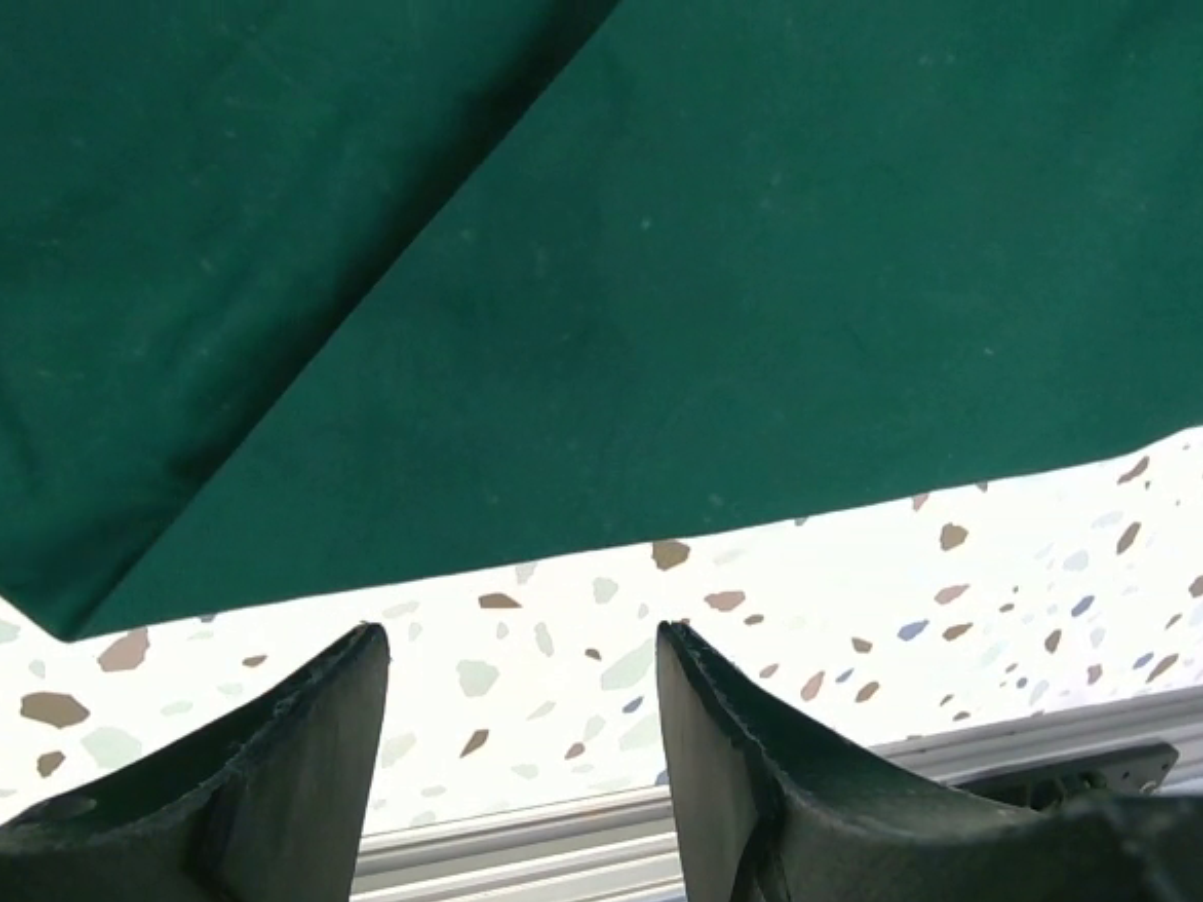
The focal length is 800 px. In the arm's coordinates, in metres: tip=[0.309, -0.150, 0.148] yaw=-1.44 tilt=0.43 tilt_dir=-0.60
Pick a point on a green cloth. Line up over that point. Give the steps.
Green cloth: at (793, 257)
Where the gripper would land: (416, 379)
Gap right in the image ≈ 0.132 m
Gap up in the image ≈ 0.031 m
Image right, in the arm's axes = (cos(yaw), sin(yaw)) = (cos(-1.44), sin(-1.44)) = (0.130, -0.991)
Image up, in the arm's axes = (-sin(yaw), cos(yaw)) = (0.991, 0.130)
Move = gap right * image right + gap up * image up = 0.132 * (0.130, -0.991) + 0.031 * (0.991, 0.130) = (0.048, -0.127) m
Goal = tip + move = (0.309, -0.150) + (0.048, -0.127) = (0.357, -0.277) m
Distance to move = sqrt(0.048^2 + (-0.127)^2) = 0.136 m
Lined up already (within 0.02 m)? 0.136 >= 0.02, so no
